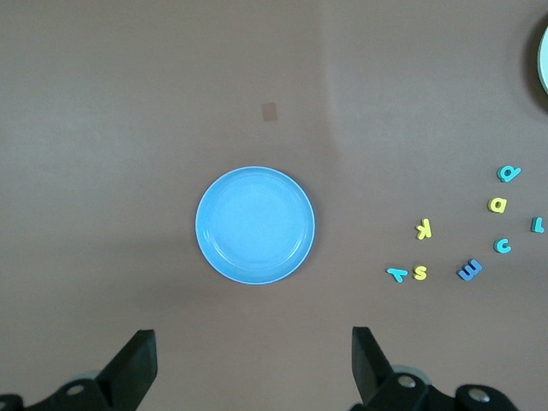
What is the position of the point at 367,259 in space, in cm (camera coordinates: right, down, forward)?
(15.9, 8.8, 57.7)

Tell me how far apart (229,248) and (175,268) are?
104 millimetres

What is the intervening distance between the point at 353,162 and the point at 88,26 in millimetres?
493

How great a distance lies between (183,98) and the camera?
553 mm

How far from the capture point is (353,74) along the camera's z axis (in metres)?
0.543

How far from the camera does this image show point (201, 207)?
21.61 inches

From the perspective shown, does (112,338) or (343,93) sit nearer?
(343,93)

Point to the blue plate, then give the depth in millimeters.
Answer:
[256, 226], 567 millimeters

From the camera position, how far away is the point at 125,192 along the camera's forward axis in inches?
22.51

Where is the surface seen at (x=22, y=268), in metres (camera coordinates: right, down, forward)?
(-0.456, 0.106, 0.590)

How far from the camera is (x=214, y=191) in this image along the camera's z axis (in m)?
0.552

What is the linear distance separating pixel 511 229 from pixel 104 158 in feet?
2.330

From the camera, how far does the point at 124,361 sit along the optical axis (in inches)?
4.77

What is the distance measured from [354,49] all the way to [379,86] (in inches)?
2.84

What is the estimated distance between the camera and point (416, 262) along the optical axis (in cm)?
57.6

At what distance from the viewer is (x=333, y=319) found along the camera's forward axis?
1.937ft

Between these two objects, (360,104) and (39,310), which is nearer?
(360,104)
